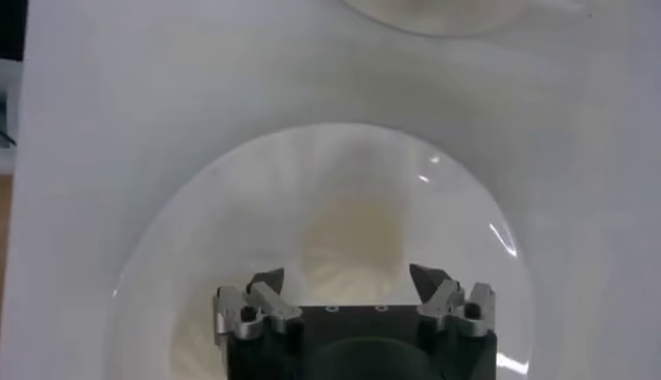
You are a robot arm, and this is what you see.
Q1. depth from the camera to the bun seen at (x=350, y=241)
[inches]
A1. 10.3 inches

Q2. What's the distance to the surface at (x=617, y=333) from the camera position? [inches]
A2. 13.1 inches

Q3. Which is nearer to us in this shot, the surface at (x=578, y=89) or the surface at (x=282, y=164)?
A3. the surface at (x=282, y=164)

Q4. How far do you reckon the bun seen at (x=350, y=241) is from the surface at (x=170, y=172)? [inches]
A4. 5.5 inches

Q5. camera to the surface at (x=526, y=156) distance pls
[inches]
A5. 12.0 inches

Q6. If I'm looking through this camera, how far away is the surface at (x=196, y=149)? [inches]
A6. 9.6 inches

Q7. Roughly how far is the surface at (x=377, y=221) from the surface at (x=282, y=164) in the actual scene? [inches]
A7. 3.4 inches

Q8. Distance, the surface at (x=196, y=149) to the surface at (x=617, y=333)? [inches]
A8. 16.6 inches

